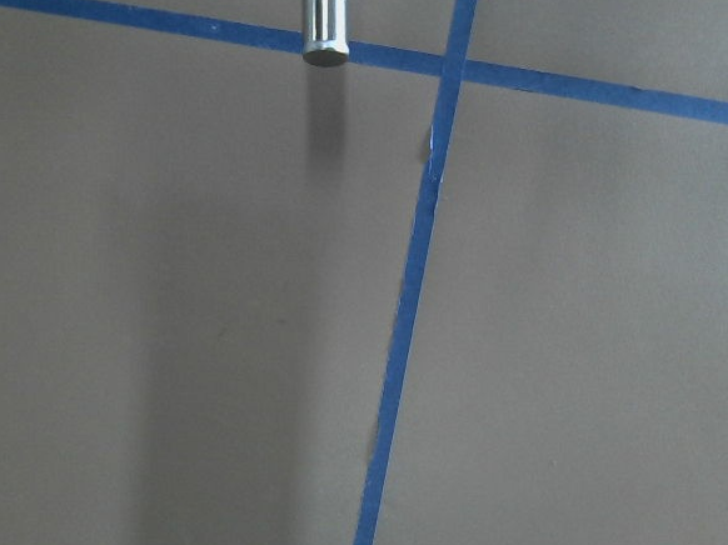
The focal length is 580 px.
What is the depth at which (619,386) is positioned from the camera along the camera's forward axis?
296mm

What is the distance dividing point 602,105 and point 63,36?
26.9cm

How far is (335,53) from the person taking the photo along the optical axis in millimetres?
229

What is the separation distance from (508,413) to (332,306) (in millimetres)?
107

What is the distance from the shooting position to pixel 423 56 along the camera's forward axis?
283mm

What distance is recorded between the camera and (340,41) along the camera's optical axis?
0.748 ft

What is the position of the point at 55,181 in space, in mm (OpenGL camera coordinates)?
(-159, 47, -297)

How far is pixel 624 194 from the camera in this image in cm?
28.6

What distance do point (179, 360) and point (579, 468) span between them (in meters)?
0.22

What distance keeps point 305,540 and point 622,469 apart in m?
0.17

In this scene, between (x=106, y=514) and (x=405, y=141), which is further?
(x=106, y=514)

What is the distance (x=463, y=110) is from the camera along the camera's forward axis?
28.5cm

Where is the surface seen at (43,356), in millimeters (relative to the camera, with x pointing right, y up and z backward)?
(-172, -45, -307)

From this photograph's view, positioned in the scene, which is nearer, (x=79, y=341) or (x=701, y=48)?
(x=701, y=48)

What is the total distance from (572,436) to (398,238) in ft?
0.45

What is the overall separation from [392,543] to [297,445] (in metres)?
0.07

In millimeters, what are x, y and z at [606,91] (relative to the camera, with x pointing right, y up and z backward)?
(117, 87, -282)

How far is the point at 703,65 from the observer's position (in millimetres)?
279

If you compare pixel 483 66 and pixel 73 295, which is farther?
pixel 73 295

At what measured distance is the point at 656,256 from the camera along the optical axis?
0.948 feet

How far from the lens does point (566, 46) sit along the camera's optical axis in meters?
0.28
